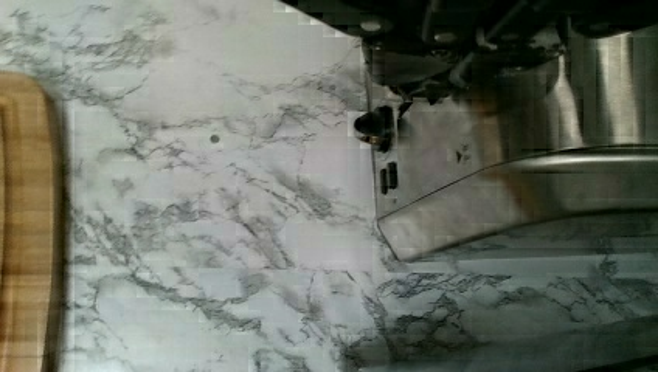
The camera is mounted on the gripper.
Which is closer to where the photo was taken from, the spot at <621, 177> or the spot at <106, 22>? -> The spot at <621, 177>.
Depth estimate for the spot at <20, 146>, please. -> 28.1 centimetres.
Let me know the depth of the spot at <109, 110>. -> 31.5 centimetres.
I want to know how far the spot at <365, 247> is from the camera. -> 32.9 centimetres.
How far into the scene is the spot at <129, 310>, counting from the camera? -> 29.1 centimetres.
What's the range from the camera to the spot at <311, 321>? -> 31.1 centimetres.
If you stretched a string from the spot at <365, 247> straight to the spot at <129, 310>, how long would it be? -> 15.4 centimetres.
